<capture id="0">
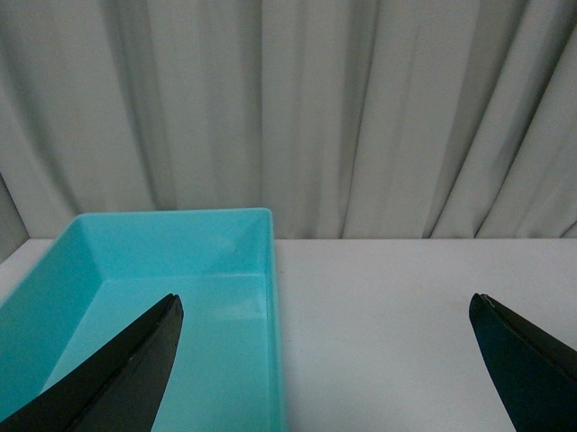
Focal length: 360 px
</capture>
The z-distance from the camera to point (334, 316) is 442mm.
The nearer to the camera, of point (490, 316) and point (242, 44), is point (490, 316).
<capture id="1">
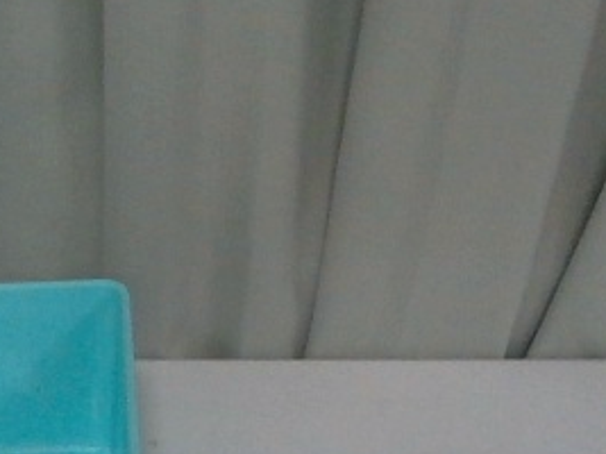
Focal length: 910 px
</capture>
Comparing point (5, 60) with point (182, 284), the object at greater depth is point (182, 284).
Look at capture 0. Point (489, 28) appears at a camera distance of 417mm.
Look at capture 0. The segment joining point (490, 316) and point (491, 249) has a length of 550mm.
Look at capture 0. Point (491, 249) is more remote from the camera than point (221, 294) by 104mm.
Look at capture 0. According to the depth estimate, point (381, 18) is 393mm from the camera.
